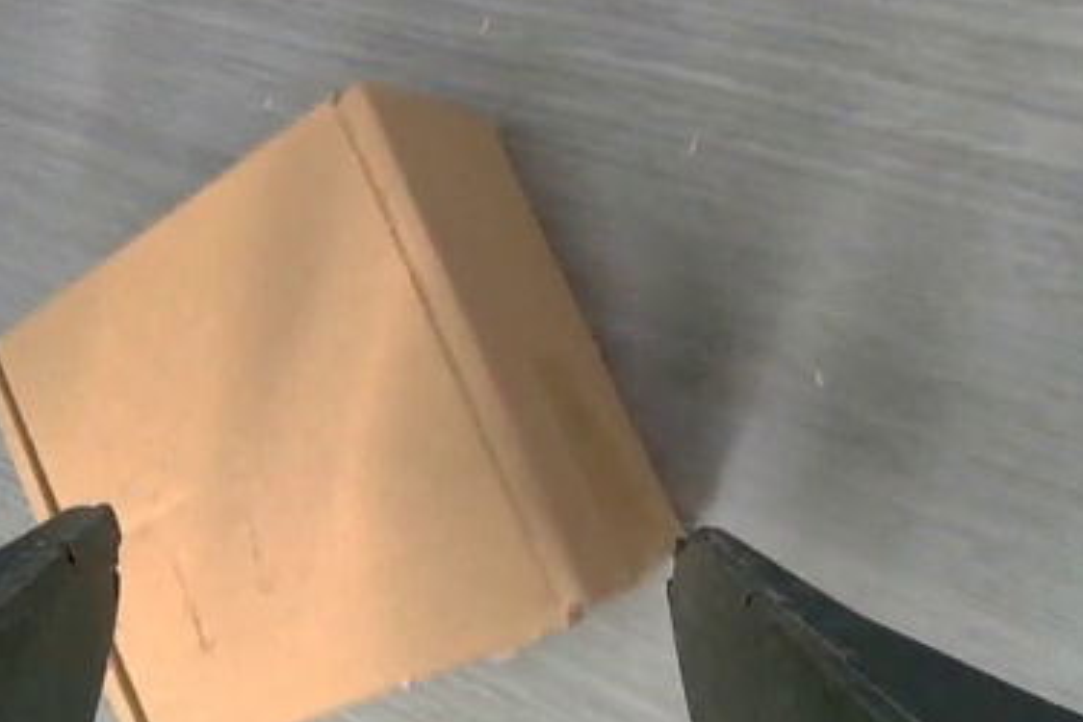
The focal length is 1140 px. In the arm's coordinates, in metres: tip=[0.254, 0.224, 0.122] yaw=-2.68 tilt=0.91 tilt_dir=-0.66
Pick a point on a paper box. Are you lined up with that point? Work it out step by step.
Paper box: pixel (324, 437)
Where the gripper would land, going straight down: (533, 491)
Error right in the picture ≈ -0.040 m
Error up in the picture ≈ 0.007 m
Picture right, in the arm's axes = (cos(yaw), sin(yaw)) = (cos(-2.68), sin(-2.68)) = (-0.895, -0.445)
Picture up, in the arm's axes = (-sin(yaw), cos(yaw)) = (0.445, -0.895)
Move = error right × picture right + error up × picture up = -0.040 × (-0.895, -0.445) + 0.007 × (0.445, -0.895) = (0.039, 0.012) m
Goal = tip + move = (0.254, 0.224) + (0.039, 0.012) = (0.293, 0.236) m
Distance to move = √(0.039² + 0.012²) = 0.041 m
Lined up (within 0.02 m)? 0.041 ≥ 0.02, so no
